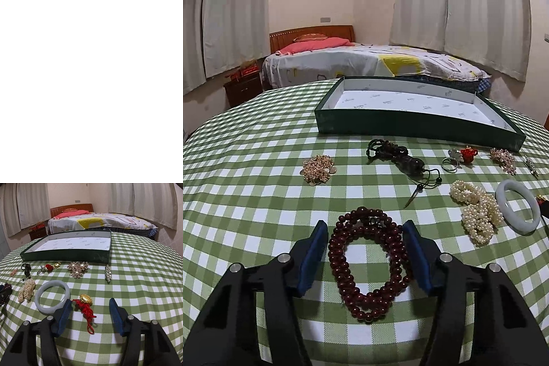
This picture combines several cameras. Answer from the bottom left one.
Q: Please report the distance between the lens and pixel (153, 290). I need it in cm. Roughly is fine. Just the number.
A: 14
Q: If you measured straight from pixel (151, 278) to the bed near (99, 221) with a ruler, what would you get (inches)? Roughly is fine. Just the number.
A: 24
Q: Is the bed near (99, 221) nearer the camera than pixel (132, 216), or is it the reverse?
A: bed near (99, 221)
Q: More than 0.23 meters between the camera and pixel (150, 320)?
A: No.
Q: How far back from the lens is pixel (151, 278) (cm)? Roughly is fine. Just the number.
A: 16
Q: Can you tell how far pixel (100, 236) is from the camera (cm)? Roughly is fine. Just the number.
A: 36
